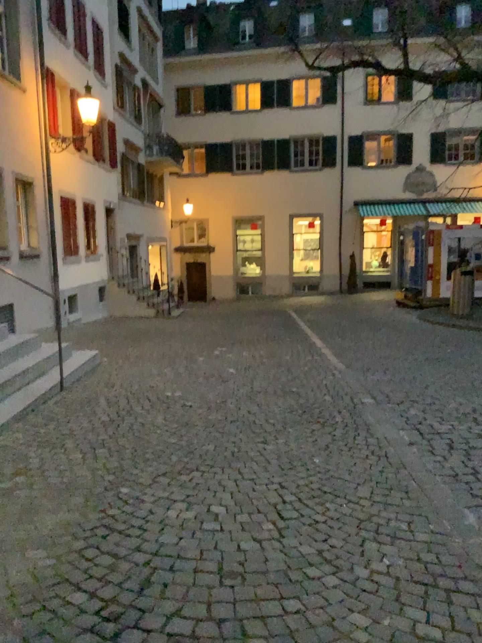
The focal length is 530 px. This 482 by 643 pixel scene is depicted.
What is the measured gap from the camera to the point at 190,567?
2.48 meters

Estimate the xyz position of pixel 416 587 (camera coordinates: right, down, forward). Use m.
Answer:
(0.81, 1.25, 2.44)

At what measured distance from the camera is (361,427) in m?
4.72

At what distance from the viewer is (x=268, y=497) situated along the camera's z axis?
329cm

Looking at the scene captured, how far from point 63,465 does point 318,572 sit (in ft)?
6.57

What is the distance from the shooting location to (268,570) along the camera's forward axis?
98.3 inches

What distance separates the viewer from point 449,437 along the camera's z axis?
174 inches

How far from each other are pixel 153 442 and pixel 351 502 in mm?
1680

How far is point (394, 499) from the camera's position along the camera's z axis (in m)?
3.34

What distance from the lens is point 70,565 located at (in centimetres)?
246

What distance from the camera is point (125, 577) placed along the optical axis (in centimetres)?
238

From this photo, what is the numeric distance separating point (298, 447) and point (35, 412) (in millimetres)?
2407

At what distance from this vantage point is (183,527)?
2.86m

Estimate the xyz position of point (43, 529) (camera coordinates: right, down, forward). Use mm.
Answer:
(-1027, 1121, 2783)

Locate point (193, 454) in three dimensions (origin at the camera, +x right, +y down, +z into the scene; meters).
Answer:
(-0.35, 1.05, 3.99)
